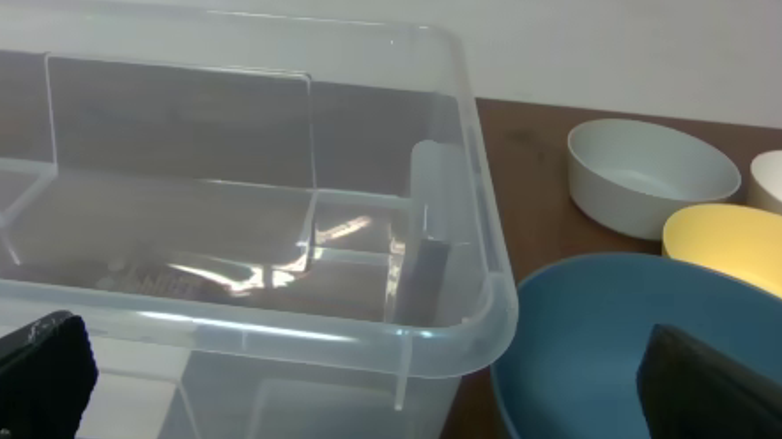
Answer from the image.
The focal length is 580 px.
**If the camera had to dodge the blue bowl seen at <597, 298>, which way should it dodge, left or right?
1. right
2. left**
2.

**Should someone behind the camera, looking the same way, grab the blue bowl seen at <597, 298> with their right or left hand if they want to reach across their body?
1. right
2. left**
2.

